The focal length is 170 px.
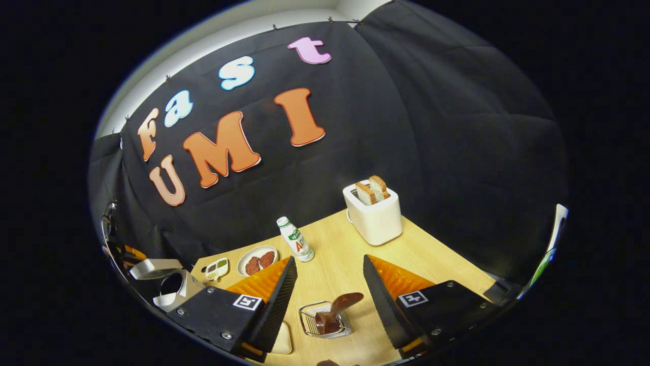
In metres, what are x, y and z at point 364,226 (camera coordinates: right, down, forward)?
(0.107, 0.129, 0.430)

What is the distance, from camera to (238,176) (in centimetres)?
67.1

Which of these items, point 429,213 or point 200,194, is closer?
point 200,194

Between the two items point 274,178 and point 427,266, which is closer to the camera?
point 427,266

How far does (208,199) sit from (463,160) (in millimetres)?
1240

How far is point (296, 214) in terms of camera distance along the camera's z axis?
0.802 m

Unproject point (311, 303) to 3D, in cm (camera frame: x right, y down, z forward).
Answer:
(-4.0, 35.0, 32.1)

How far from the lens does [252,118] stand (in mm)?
605

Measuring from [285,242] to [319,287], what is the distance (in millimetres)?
333

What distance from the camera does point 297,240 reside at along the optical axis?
1.527 ft

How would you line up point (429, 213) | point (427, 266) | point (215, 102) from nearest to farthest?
point (427, 266) < point (215, 102) < point (429, 213)

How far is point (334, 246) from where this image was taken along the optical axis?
1.742 feet

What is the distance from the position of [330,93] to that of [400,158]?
20.14 inches

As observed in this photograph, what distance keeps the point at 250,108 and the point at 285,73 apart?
25.2 cm

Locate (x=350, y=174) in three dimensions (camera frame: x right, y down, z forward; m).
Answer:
(0.121, -0.064, 0.800)

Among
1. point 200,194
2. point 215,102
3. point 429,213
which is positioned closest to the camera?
point 215,102

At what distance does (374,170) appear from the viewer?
79.0 cm

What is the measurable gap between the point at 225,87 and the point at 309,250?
878 millimetres

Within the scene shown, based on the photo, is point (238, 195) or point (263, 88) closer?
point (263, 88)

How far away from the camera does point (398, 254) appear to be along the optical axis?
0.383 meters

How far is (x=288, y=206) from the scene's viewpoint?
0.776 meters

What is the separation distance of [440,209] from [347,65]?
3.306 feet

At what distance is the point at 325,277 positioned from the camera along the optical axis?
1.327 feet
